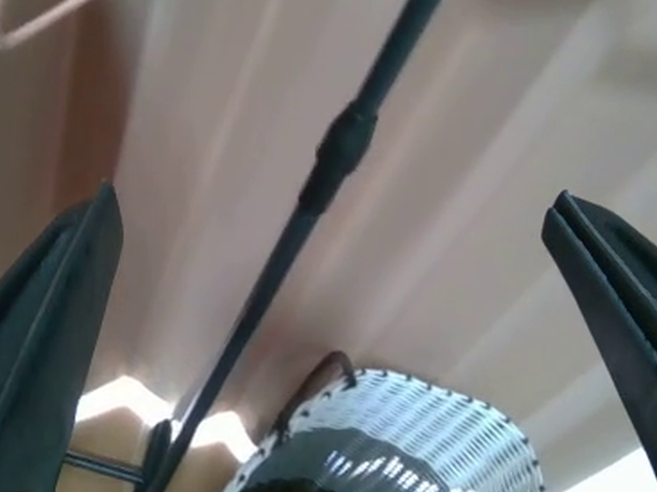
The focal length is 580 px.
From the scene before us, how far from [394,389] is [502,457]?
0.17m

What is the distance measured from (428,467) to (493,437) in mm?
116

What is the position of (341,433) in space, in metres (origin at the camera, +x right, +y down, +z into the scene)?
(0.017, 0.253, 0.789)

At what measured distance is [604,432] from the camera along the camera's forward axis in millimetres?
1003

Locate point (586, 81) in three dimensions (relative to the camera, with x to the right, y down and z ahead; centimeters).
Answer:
(23.5, -15.1, 53.9)

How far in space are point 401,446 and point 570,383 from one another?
28.8 cm

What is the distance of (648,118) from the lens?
0.57 meters

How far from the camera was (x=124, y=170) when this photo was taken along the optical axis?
641mm

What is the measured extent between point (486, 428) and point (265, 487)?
1.145 feet

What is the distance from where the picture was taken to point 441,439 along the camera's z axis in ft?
2.60

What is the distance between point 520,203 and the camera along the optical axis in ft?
2.11

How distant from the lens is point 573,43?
1.683ft

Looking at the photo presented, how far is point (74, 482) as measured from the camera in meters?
0.87

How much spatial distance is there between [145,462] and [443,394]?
50.2 centimetres

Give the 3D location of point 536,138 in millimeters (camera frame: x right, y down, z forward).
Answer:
(205, -106, 583)

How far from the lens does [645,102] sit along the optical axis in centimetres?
55.5

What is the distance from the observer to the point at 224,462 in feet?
3.28
